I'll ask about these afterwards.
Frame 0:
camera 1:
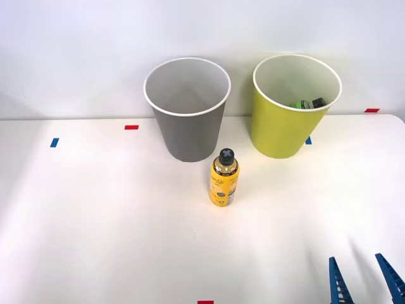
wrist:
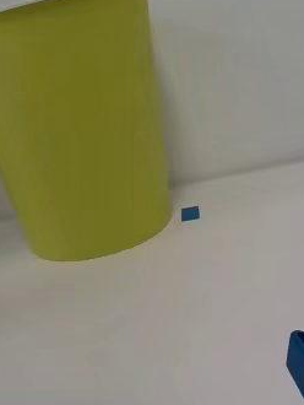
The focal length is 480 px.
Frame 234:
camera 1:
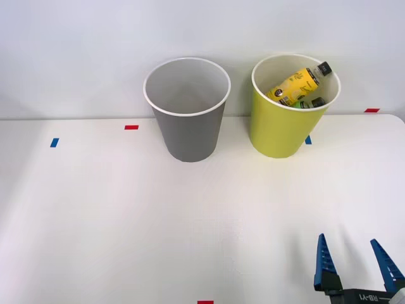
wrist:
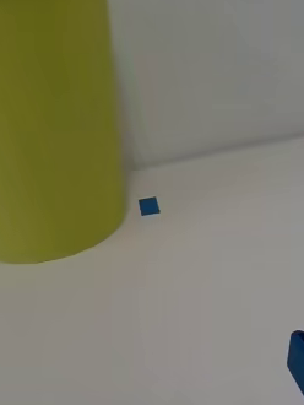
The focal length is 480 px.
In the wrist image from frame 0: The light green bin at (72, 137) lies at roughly 414 mm from the camera.
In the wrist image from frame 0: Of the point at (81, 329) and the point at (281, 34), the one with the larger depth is the point at (281, 34).
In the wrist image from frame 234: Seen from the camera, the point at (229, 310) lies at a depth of 336 mm.
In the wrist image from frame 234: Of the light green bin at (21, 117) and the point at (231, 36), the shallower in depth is the light green bin at (21, 117).
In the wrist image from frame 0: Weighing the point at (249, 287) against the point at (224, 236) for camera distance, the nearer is the point at (249, 287).
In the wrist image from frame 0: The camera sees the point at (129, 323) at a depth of 338 mm.
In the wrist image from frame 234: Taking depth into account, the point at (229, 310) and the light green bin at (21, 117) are 208 mm apart.
